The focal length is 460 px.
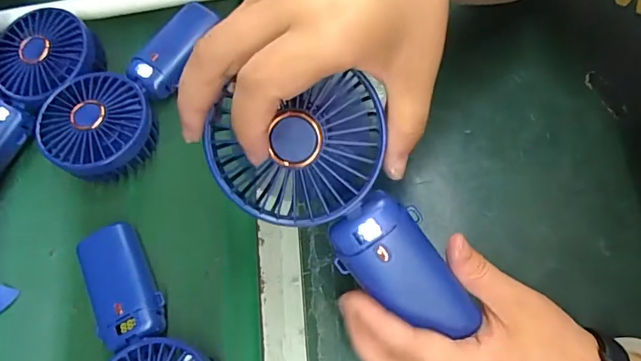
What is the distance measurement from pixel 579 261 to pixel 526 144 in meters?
0.10

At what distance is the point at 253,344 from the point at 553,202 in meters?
0.25

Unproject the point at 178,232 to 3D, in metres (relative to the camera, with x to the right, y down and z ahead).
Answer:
(-0.116, 0.043, 0.384)

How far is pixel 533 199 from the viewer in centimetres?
34.4

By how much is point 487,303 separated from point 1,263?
391mm

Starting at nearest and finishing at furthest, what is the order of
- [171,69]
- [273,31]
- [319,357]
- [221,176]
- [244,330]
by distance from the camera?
1. [273,31]
2. [221,176]
3. [319,357]
4. [244,330]
5. [171,69]

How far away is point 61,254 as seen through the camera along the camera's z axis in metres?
0.39

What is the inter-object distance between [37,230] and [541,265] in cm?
40.5

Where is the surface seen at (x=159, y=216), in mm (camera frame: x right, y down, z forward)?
(-132, 29, 387)

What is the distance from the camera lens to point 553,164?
35.0cm

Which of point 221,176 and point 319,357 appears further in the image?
point 319,357

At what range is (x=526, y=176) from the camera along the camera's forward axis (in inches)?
13.80

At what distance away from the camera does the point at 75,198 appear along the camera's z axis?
0.40 meters

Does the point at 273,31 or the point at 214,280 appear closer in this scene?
the point at 273,31

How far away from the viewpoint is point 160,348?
317mm

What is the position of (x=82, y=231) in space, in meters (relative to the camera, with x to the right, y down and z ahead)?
(-0.197, 0.042, 0.392)

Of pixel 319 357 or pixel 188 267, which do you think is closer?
pixel 319 357

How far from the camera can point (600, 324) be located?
305 millimetres

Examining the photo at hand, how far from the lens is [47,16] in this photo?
1.367 feet

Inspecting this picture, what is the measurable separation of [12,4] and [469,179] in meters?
0.44

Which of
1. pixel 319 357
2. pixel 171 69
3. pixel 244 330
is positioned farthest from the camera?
pixel 171 69

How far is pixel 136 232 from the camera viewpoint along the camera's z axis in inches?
14.70

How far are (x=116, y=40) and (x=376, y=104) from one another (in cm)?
33.3
